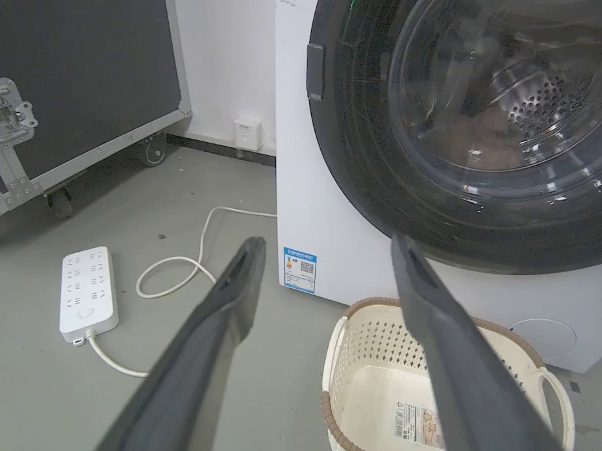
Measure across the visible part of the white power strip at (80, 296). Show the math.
Physical size ≈ 10.4 cm
Edges: (60, 299), (112, 293)
Size in pixels = √((112 - 60)² + (299 - 293)²) = 52 px
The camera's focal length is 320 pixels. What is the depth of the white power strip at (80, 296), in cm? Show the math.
Depth = focal length × physical size / size in pixels = 320 × 10.4 / 52 = 64.0 cm
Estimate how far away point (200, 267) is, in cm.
75.3
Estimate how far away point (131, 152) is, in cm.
113.2
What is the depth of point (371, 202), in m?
0.47
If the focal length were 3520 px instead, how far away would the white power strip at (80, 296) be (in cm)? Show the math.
Depth = focal length × physical size / size in pixels = 3520 × 10.4 / 52 = 704.0 cm
